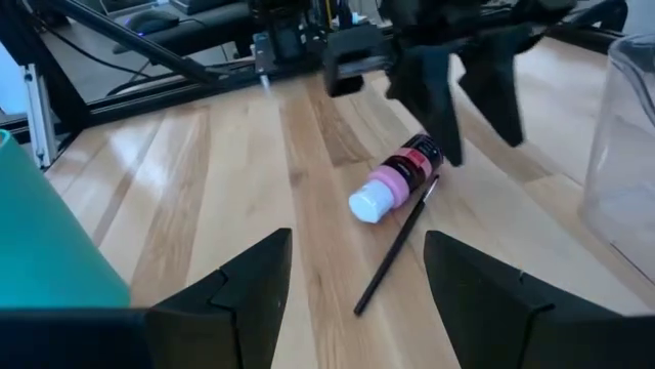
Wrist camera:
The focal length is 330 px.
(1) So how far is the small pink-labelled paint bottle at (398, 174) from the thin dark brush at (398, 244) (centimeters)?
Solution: Around 5.2 centimeters
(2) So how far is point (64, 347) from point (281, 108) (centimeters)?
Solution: Around 43.6 centimeters
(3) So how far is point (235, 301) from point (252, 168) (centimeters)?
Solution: Around 29.5 centimeters
